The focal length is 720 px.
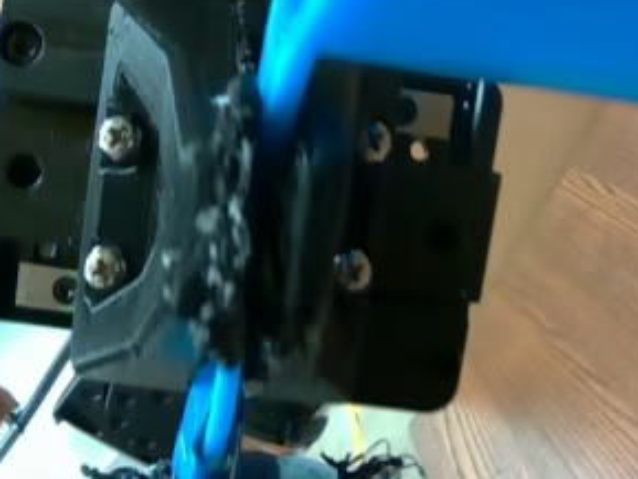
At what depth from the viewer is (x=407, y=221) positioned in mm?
138

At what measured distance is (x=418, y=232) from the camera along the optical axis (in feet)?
0.454

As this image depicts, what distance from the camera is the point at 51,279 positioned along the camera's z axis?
0.478 feet

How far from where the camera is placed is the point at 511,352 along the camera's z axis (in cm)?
87.4

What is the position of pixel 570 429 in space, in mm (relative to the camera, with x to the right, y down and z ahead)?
(240, 183, 711)

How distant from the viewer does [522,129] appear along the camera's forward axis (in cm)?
98.7

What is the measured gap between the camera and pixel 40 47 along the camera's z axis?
0.133 meters

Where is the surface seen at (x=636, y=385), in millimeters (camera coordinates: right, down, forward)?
(280, 129, 658)

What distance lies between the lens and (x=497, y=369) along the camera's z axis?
34.70 inches

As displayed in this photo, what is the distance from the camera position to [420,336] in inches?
5.54

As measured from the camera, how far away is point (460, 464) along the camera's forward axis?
2.825 ft
